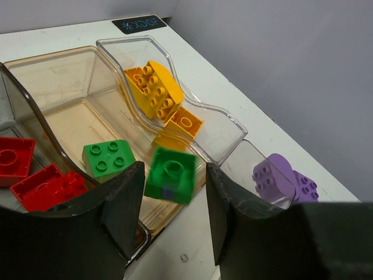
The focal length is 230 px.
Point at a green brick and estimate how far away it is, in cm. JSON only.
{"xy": [170, 174], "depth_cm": 14.4}
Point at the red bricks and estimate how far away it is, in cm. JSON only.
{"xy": [35, 181], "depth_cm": 16.5}
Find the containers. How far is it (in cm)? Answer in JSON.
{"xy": [70, 59], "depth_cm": 19.9}
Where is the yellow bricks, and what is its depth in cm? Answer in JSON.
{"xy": [154, 87], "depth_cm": 24.5}
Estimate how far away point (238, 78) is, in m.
0.471
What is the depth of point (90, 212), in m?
0.068
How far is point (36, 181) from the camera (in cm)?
16.6
